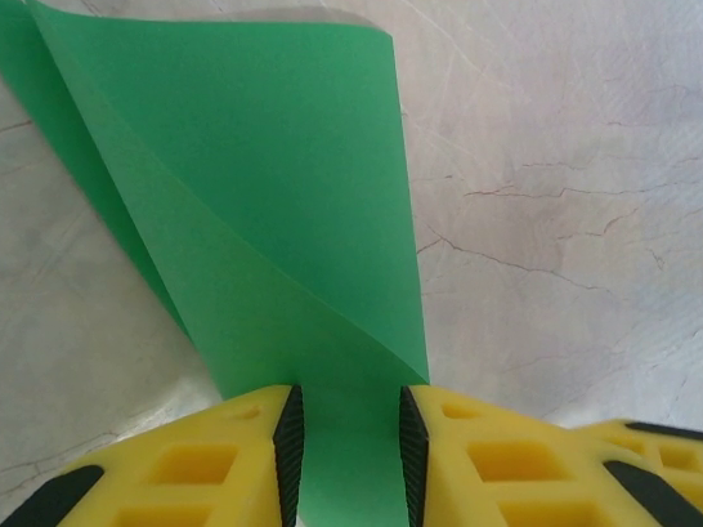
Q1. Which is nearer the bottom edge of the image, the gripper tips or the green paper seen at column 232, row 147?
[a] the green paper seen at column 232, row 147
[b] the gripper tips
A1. b

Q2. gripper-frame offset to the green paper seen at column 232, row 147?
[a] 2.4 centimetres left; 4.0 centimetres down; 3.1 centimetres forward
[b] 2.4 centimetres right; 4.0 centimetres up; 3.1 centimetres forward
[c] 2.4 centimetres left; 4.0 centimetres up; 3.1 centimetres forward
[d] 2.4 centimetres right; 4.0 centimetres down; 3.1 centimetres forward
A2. c

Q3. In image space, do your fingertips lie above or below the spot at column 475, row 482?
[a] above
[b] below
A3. a

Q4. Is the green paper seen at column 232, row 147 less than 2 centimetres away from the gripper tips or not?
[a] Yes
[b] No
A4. b

